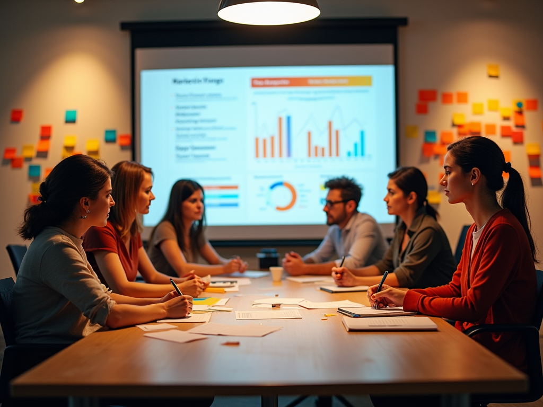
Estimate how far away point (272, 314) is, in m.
1.913
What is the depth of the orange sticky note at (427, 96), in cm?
428.5
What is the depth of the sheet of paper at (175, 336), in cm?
156.4
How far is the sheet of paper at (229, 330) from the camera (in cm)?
164.0
